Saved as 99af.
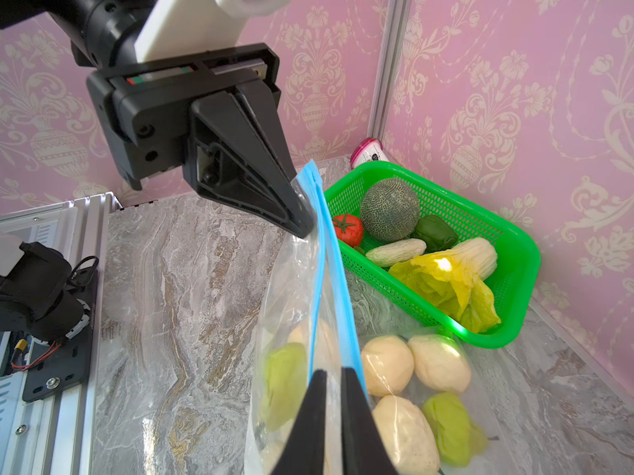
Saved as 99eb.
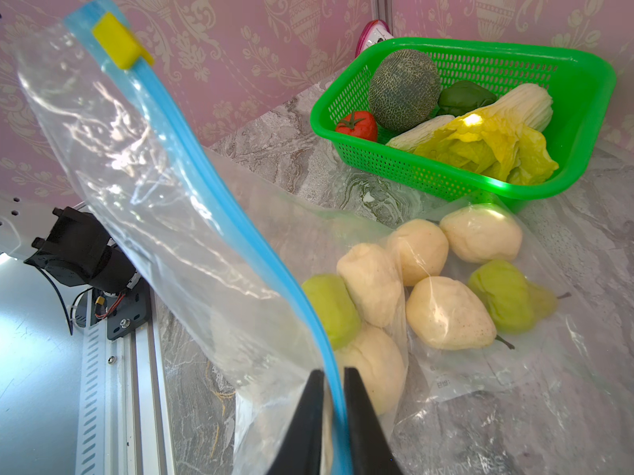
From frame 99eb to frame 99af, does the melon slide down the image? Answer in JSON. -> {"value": "yes"}
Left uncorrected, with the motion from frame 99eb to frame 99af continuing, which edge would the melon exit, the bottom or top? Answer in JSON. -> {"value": "bottom"}
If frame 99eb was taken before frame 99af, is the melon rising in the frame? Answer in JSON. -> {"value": "no"}
